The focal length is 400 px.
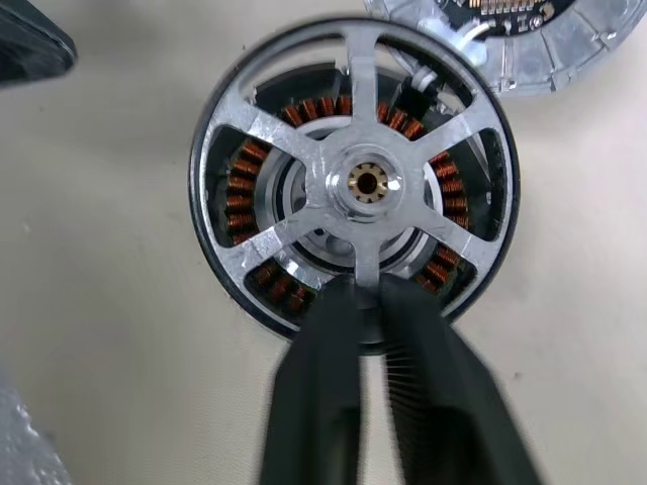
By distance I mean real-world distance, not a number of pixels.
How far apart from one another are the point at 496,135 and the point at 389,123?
0.108 ft

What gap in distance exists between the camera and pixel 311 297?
0.11 m

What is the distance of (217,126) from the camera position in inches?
3.59

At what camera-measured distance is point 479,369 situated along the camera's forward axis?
0.07m

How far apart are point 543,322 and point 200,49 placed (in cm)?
16.2

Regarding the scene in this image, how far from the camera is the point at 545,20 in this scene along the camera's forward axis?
0.12 meters

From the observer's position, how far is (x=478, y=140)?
0.352 ft

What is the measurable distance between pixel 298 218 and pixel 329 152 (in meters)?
0.02

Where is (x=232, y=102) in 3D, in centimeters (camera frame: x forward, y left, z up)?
(9.0, 2.0, 3.2)

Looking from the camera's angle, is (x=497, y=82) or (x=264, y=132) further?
(x=497, y=82)

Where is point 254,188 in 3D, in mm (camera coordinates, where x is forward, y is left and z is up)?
(109, 18, 15)

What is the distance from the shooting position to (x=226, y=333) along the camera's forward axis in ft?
0.43

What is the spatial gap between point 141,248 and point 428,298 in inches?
3.85

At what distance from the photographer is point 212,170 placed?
0.10 meters

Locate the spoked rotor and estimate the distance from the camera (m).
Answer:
[331,162], 0.089 m

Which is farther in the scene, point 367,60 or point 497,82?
point 497,82

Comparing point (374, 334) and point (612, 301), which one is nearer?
point (374, 334)

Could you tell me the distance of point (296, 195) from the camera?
0.11 m
